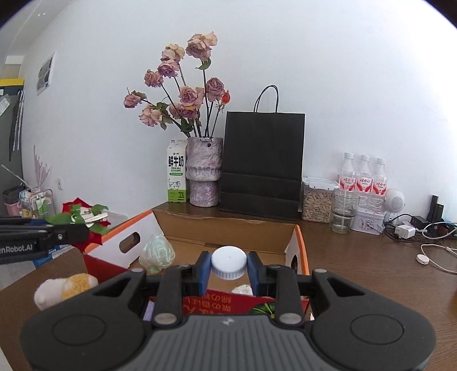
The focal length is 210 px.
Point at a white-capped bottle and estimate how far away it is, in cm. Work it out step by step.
Pixel: (228, 261)
Endpoints: (228, 245), (228, 280)
Span in the image = 280 - 245 = 35 px
True span ≈ 2.2 cm
Depth = focal length × true span / span in the image = 210 × 2.2 / 35 = 13.2 cm
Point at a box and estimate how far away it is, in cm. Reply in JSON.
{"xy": [228, 231], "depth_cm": 45.4}
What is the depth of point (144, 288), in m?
0.082
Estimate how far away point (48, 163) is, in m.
1.263
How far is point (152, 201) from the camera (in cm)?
96.2
